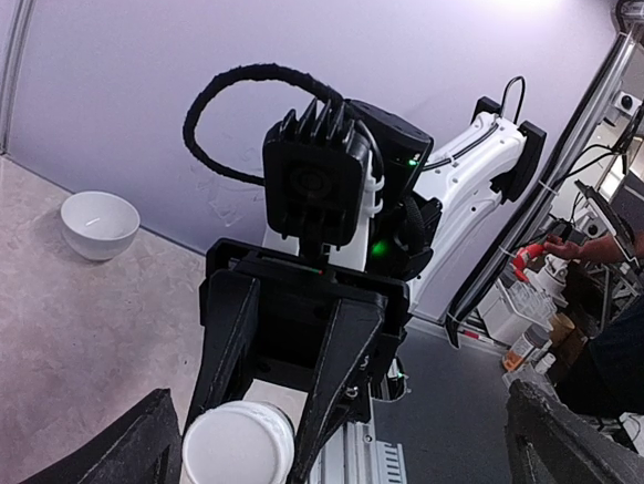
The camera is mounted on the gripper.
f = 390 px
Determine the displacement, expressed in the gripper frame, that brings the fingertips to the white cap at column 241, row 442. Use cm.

left 2.7 / down 0.8 / back 0.6

